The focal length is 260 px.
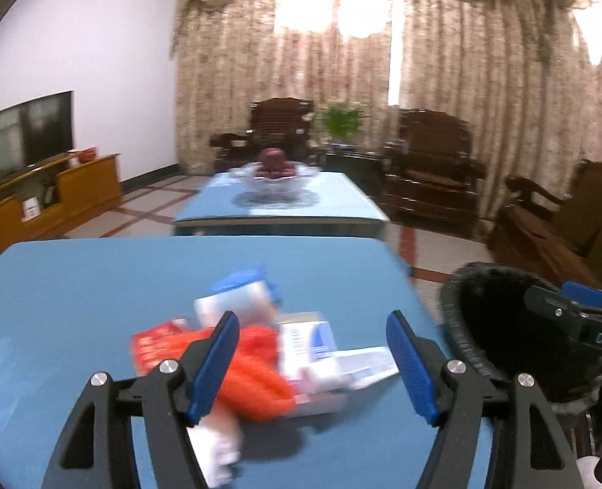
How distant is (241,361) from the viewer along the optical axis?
0.570 feet

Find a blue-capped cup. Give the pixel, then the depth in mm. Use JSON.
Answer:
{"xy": [244, 291], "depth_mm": 264}

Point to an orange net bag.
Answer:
(248, 368)

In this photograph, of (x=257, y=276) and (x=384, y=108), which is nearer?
(x=257, y=276)

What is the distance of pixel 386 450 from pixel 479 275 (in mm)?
343

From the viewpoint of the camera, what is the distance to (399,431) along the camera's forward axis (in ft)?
0.60

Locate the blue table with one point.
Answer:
(79,295)

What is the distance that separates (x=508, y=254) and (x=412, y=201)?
2.766 ft

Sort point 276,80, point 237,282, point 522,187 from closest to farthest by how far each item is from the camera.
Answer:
point 237,282 → point 522,187 → point 276,80

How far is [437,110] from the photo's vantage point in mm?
2091

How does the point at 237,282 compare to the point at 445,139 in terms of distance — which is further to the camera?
the point at 445,139

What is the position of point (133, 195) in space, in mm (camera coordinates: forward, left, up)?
(2676, 2062, 613)

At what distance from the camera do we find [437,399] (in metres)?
0.06

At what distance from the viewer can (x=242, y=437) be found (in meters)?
0.18

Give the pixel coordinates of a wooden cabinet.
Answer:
[89, 184]

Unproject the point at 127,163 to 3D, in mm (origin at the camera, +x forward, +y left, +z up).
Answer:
(2686, 2231, 1042)

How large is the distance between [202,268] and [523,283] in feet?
1.97

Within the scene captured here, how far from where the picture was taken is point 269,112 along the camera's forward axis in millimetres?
2580

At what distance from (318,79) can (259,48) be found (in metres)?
0.90

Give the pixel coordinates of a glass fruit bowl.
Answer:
(273, 177)

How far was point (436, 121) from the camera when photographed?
2.05 m

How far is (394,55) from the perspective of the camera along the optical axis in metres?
2.00
